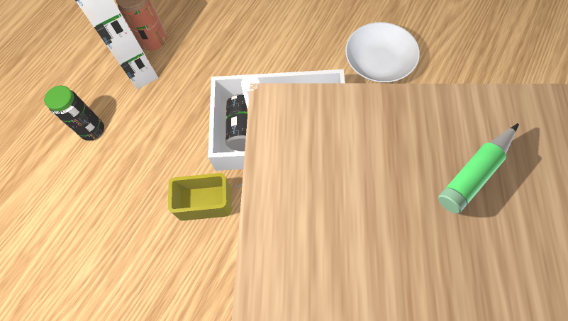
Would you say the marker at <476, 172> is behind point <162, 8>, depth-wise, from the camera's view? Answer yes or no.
No.
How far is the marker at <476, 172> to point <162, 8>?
104.1 cm.
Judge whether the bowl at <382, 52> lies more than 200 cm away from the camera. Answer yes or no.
No.
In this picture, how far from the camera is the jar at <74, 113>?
87.2 cm.
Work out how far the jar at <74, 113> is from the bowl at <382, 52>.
72.3 cm.
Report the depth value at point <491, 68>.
100.1 cm.
